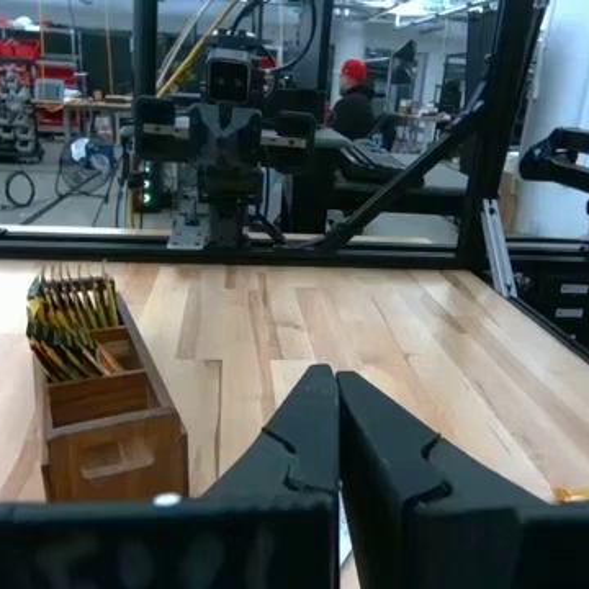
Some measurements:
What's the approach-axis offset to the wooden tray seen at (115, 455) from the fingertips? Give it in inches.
It's 6.7 in.

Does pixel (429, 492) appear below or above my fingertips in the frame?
In the frame, pixel (429, 492) is below the fingertips.

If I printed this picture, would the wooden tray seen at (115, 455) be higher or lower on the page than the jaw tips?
The wooden tray seen at (115, 455) is lower in the picture.

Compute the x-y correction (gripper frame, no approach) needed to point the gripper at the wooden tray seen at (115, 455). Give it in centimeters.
You'd move 11.8 cm to the left and 14.3 cm down.

